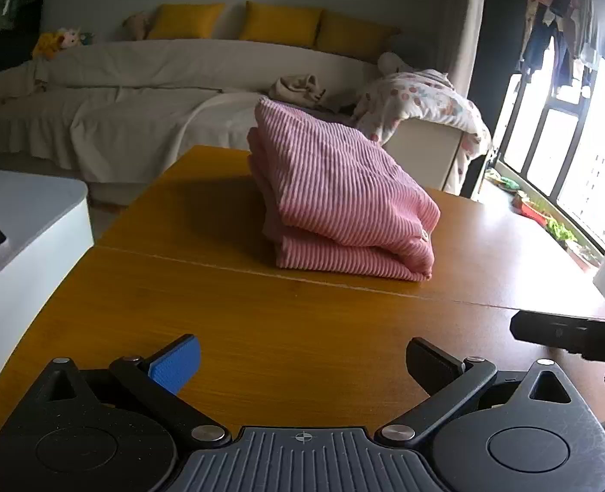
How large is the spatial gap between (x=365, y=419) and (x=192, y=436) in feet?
0.35

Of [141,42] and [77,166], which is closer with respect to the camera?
[77,166]

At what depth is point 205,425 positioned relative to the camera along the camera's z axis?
0.211ft

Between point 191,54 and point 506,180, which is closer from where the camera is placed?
point 191,54

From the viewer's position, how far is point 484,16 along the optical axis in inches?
36.62

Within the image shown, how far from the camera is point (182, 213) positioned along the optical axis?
27.2cm

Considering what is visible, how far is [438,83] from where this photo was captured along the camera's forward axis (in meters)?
0.85

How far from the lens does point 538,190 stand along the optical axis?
257.5 cm

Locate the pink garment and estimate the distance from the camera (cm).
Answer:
(340, 200), 21.4 cm

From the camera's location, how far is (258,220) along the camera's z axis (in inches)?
11.24

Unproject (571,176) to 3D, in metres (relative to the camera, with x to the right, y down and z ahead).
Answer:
(2.450, -0.679, 2.136)

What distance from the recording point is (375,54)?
1.36 meters

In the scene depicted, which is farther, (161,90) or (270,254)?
(161,90)

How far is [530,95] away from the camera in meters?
2.76

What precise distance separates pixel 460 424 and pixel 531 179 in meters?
3.74

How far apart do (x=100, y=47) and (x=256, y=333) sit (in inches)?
81.43

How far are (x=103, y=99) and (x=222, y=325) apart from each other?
4.648ft

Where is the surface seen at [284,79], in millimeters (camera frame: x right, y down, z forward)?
(-78, -725, 1279)
